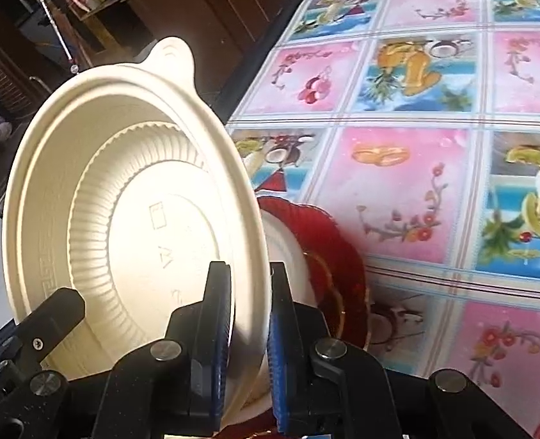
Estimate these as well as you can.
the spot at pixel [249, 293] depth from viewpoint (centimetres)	10.0
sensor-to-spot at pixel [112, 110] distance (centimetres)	14.9
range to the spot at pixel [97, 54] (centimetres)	206.6
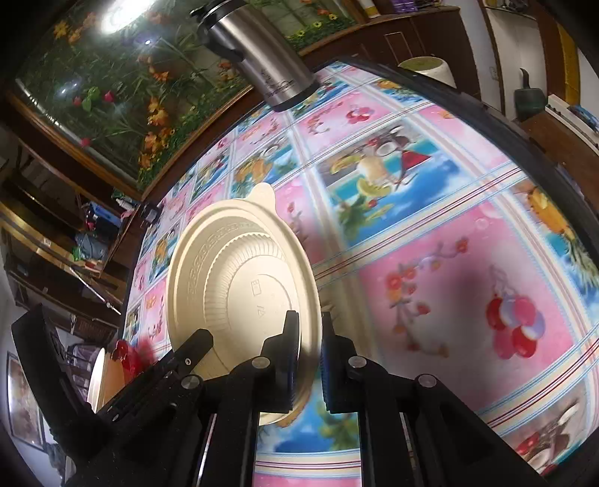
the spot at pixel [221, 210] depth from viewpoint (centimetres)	14.3
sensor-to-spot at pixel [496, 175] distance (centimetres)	13.2
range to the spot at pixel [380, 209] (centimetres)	18.5
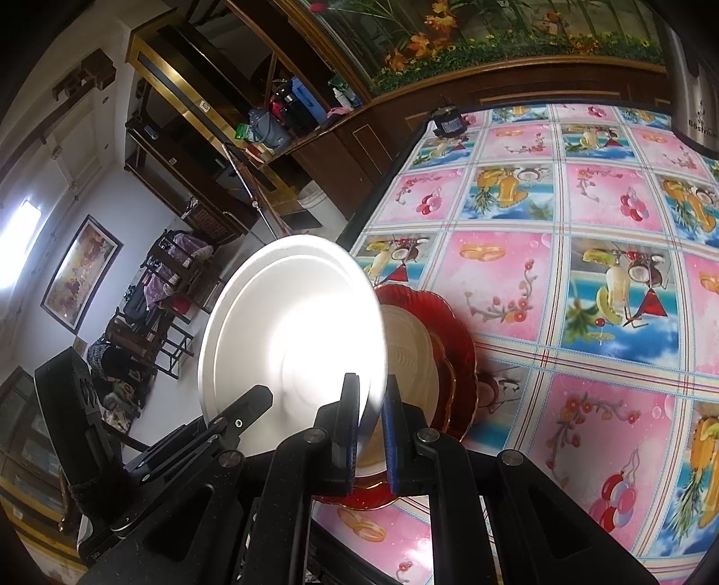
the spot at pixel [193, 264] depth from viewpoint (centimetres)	255.8
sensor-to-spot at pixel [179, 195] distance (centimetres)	347.0
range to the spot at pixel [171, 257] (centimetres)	224.2
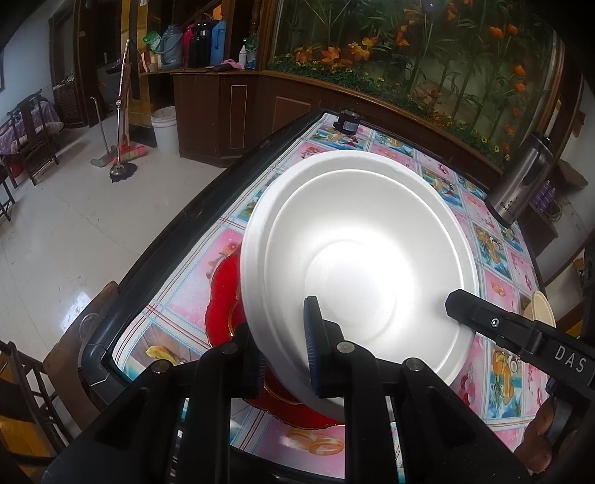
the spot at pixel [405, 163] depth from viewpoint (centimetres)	49.9
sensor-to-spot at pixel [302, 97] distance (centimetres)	116.5
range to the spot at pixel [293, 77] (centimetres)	108.2
